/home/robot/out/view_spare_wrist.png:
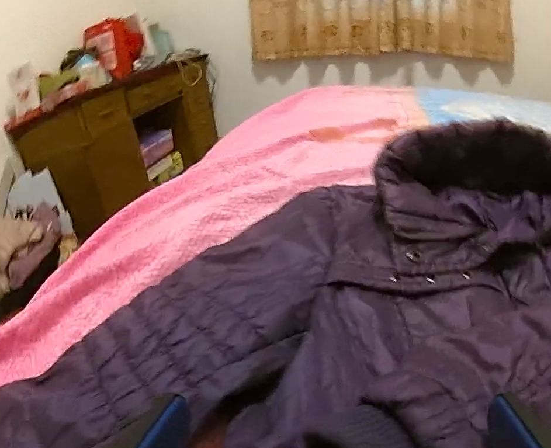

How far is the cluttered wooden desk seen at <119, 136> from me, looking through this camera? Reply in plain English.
The cluttered wooden desk seen at <119, 136> sits about 140.2 cm away.

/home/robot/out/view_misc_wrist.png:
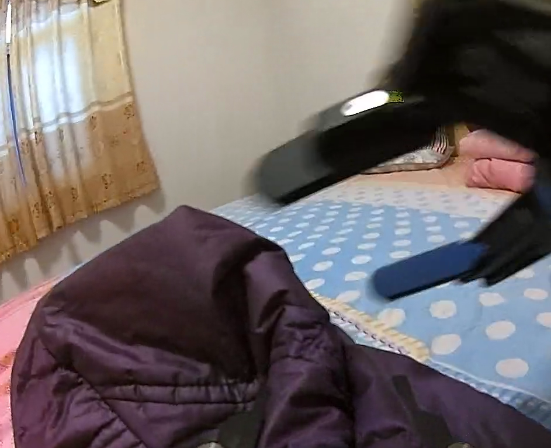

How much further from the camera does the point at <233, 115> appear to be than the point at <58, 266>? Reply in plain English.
Approximately 44.1 cm.

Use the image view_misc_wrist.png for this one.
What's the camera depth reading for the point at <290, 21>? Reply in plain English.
It's 197.3 cm away.

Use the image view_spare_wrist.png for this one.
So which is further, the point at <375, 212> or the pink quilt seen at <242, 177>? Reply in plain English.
The pink quilt seen at <242, 177> is further.

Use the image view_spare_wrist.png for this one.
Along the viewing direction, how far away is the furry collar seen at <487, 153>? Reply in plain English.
It's about 32.1 cm away.

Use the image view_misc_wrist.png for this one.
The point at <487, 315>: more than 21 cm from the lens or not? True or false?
True

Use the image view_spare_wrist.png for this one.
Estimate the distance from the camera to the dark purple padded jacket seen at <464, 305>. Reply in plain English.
It's roughly 20.2 cm from the lens.

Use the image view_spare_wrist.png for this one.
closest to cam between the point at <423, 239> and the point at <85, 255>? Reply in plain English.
It looks like the point at <423, 239> is nearer.

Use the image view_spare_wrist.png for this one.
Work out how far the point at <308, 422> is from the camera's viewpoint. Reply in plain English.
Roughly 14.1 cm from the viewpoint.

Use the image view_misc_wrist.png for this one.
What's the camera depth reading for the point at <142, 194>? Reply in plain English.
Maybe 186.0 cm.

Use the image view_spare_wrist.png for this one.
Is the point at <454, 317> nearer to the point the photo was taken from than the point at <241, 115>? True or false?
True

